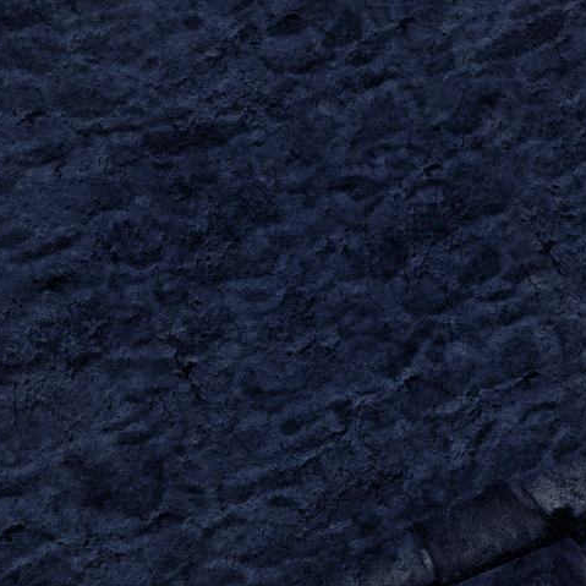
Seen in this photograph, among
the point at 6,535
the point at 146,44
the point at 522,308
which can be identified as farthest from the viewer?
the point at 522,308

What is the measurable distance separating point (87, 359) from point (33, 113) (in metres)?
1.15

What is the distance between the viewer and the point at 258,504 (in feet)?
5.87

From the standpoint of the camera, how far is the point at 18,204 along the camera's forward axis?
1677 mm

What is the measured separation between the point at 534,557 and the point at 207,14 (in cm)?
313

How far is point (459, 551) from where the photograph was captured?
72.0 inches

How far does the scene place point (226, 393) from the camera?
1790mm

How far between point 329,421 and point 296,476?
0.30 metres

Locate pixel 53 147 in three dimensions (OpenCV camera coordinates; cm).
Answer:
(-110, -67, 172)

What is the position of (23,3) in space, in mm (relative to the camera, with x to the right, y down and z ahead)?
(-1257, -1349, 1743)

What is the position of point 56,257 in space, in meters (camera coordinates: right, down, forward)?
(-1.07, -0.16, 1.69)

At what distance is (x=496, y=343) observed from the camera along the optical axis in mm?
2034

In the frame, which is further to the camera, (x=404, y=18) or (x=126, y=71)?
(x=404, y=18)

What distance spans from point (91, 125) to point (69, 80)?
0.24 metres

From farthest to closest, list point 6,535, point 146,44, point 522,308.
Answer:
1. point 522,308
2. point 146,44
3. point 6,535

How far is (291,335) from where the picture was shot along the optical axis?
1.87 metres

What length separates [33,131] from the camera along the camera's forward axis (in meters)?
1.71

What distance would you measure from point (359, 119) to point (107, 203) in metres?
1.30

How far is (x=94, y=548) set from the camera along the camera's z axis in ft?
5.38

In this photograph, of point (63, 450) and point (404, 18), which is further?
point (404, 18)

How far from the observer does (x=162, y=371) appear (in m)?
1.74

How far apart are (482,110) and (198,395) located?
2.00 metres

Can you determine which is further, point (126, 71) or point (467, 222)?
point (467, 222)
